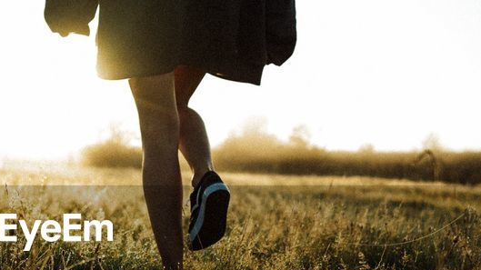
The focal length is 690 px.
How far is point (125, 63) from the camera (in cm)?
180.3
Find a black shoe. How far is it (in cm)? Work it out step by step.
Location: (207, 210)
Edges: (202, 247), (213, 172)
Apparent span = √((213 - 202)² + (247 - 172)²) = 76 px
True span ≈ 21.0 cm
Depth = focal length × true span / apparent span = 690 × 21.0 / 76 = 190.7 cm
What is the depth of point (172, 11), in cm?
180.6
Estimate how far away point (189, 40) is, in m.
1.871
